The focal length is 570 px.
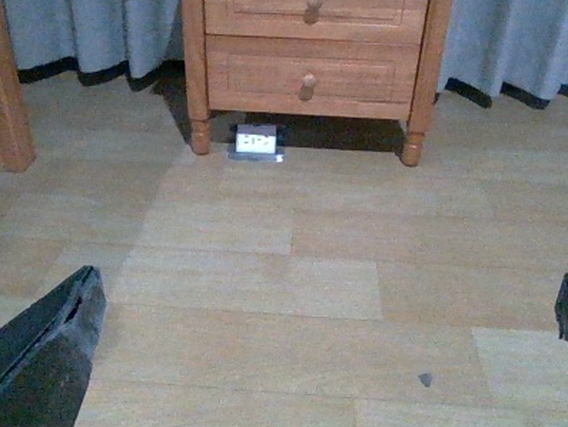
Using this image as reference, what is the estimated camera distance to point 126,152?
3.795ft

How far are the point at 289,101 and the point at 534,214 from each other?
485 mm

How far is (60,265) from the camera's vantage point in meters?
0.88

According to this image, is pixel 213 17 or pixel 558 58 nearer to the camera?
pixel 213 17

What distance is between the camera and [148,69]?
1.31 meters

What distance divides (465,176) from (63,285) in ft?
3.62

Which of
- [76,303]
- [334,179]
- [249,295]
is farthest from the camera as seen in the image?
[334,179]

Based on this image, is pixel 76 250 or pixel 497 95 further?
pixel 497 95

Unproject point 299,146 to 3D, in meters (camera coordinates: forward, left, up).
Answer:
(1.192, -0.033, 0.140)

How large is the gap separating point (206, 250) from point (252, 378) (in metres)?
0.26

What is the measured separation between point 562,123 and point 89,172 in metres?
1.05

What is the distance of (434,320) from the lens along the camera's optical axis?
0.81m

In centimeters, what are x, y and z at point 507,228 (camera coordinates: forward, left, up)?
(99.4, -38.6, -2.5)

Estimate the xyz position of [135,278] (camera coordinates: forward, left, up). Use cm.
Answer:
(86.2, 22.3, -9.7)

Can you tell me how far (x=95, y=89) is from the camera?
1386mm

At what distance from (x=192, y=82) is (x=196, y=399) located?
567 millimetres

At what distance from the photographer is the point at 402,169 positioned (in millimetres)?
1138

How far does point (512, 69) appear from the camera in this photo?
1291 mm

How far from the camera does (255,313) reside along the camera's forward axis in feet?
2.67

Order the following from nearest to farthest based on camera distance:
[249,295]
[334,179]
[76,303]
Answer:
[76,303], [249,295], [334,179]

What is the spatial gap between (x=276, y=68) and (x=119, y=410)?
1.987ft

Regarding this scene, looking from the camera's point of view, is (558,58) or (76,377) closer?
(76,377)

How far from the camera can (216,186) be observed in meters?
1.07
